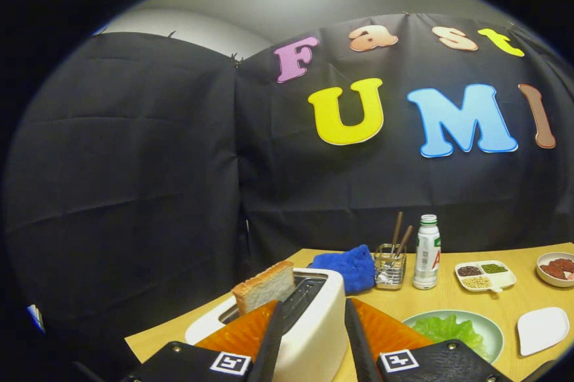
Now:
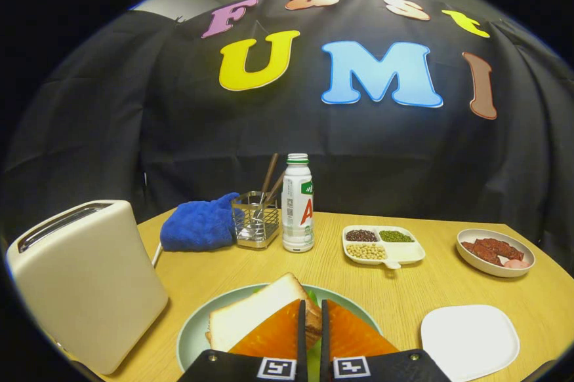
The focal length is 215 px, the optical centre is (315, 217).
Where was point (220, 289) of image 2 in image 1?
hidden
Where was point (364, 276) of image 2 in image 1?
[477, 300]
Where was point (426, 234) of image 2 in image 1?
[514, 263]
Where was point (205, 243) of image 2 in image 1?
[353, 289]
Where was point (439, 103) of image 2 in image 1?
[515, 146]
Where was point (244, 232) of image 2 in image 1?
[382, 278]
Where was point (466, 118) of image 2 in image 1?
[534, 153]
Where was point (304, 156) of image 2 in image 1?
[433, 218]
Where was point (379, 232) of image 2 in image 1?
[481, 266]
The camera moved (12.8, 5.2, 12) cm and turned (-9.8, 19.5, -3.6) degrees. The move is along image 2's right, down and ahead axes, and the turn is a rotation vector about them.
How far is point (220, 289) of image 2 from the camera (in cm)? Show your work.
Match in image 1: hidden, so can't triangulate
Depth ≈ 28.4 cm
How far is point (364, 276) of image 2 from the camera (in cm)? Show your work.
Match in image 1: (477, 300)
Lens distortion: too large to triangulate
Depth ≈ 33.2 cm
